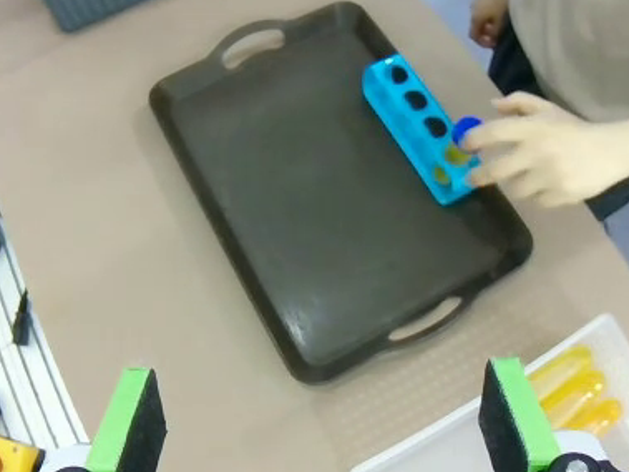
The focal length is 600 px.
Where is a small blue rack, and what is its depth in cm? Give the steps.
Pixel: (399, 95)
Edge pixels: (376, 63), (466, 193)
Apparent span = √((466 - 376)² + (193 - 63)²) = 158 px
Physical span ≈ 17.3 cm
Depth = focal length × physical span / apparent span = 600 × 17.3 / 158 = 65.7 cm
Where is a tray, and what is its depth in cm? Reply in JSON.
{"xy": [354, 268], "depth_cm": 61.8}
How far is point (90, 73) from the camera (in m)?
0.72
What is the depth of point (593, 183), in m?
0.47
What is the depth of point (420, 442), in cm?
53.2
